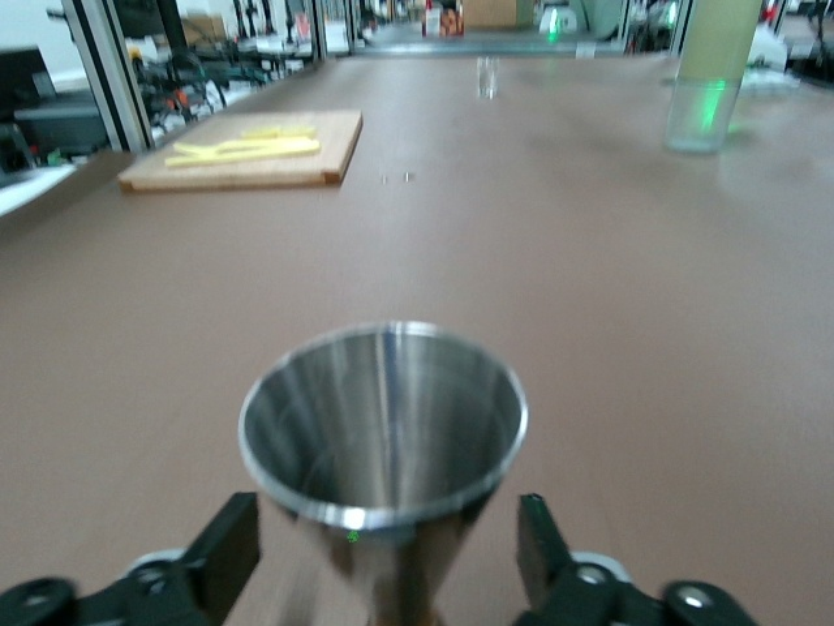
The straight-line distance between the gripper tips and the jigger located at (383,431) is 2.2 inches.
